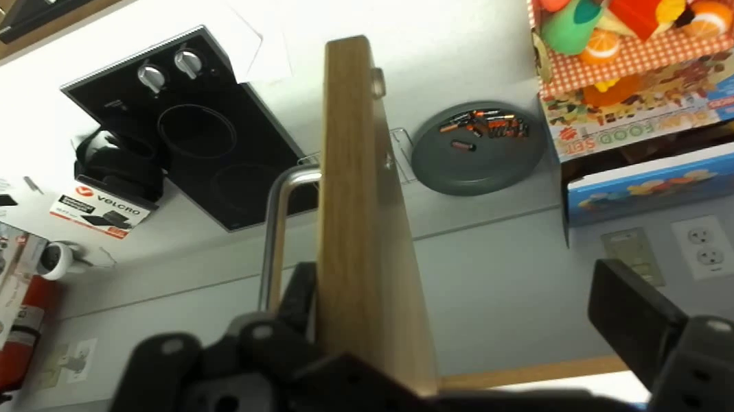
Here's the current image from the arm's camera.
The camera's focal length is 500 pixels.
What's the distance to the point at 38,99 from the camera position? 88.1 cm
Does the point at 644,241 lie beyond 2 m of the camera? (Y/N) N
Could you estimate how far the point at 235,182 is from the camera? 106.4 cm
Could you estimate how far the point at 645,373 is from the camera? 13.2 cm
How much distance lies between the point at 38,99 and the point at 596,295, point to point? 99.8 cm
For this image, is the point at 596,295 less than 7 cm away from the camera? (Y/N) N
